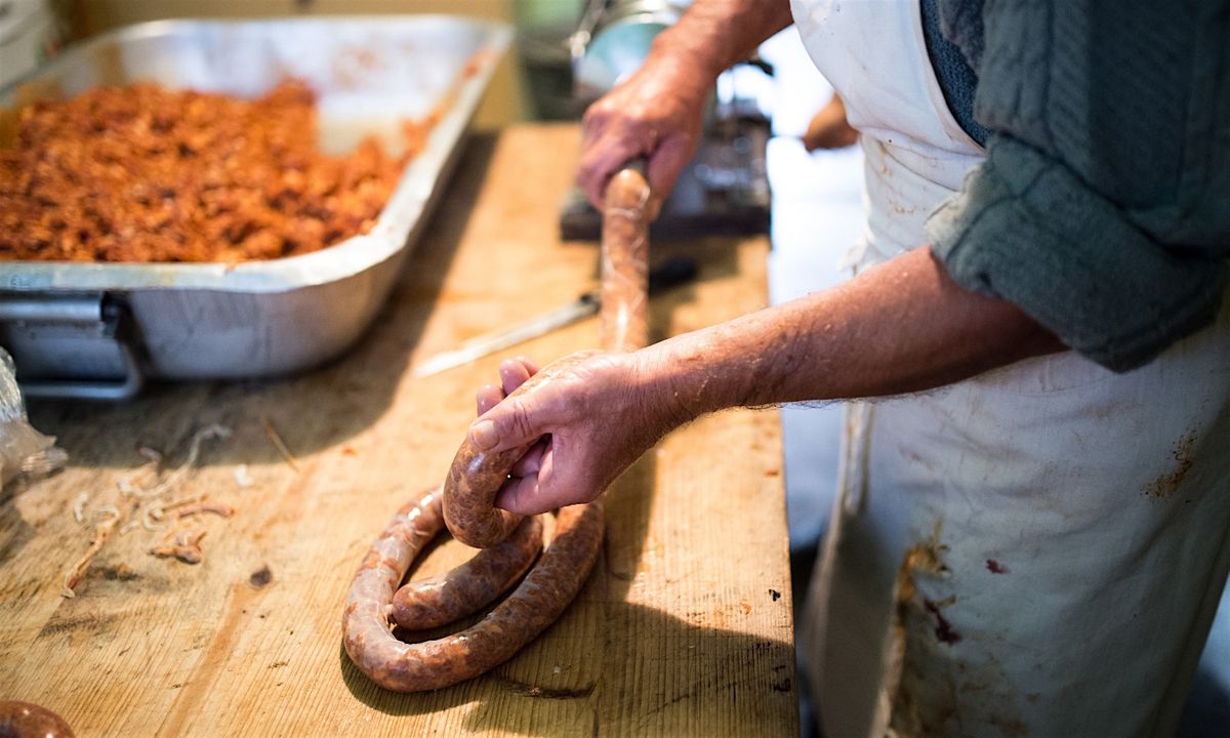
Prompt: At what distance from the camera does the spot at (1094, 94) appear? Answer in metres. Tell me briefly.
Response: Maybe 0.647 m.

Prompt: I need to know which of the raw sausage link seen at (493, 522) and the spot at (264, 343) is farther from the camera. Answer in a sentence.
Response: The spot at (264, 343) lies farther out.

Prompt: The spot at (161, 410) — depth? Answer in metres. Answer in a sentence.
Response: That's 1.064 m.

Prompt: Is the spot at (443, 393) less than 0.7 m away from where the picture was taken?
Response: no

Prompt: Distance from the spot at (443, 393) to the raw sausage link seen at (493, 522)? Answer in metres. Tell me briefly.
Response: Roughly 0.272 m in a straight line.

